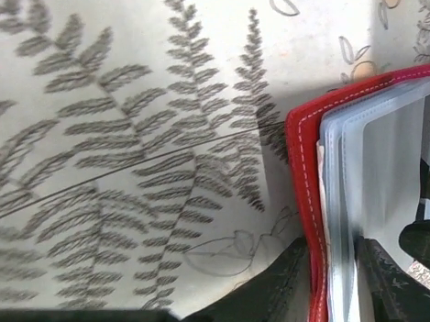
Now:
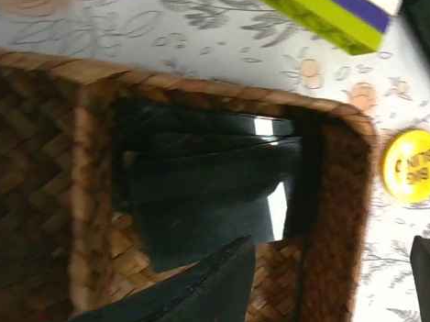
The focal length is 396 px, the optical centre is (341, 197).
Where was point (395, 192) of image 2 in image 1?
out of view
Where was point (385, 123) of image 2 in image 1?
out of view
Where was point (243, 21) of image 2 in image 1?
out of view
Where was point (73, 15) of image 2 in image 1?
out of view
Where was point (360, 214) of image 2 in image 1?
out of view
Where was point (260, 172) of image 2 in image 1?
out of view
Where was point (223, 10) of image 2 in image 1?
out of view
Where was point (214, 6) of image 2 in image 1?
out of view
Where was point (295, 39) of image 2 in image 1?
out of view
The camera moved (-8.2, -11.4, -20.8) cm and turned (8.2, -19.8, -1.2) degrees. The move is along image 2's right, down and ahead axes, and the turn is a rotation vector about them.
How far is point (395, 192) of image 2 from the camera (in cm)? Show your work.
In image 1: out of view, so can't triangulate
Depth by eye ≈ 26.7 cm
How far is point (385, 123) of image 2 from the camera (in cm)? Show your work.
In image 1: out of view, so can't triangulate
Depth by eye ≈ 25.6 cm
